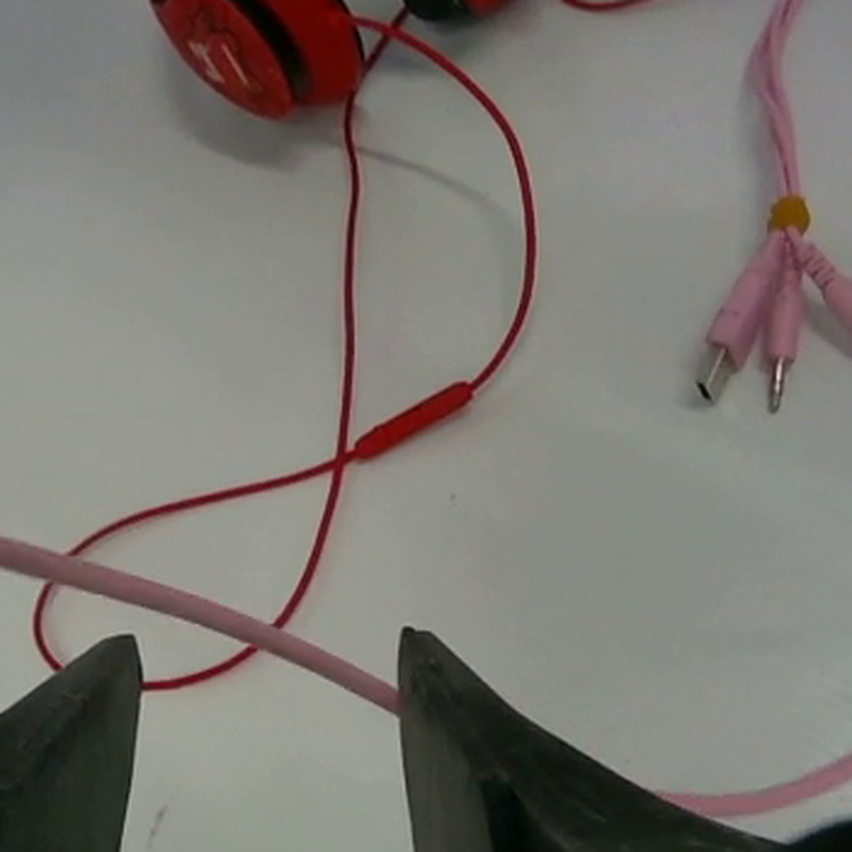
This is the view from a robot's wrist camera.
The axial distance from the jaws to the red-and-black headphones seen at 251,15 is 270 mm.
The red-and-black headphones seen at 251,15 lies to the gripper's left.
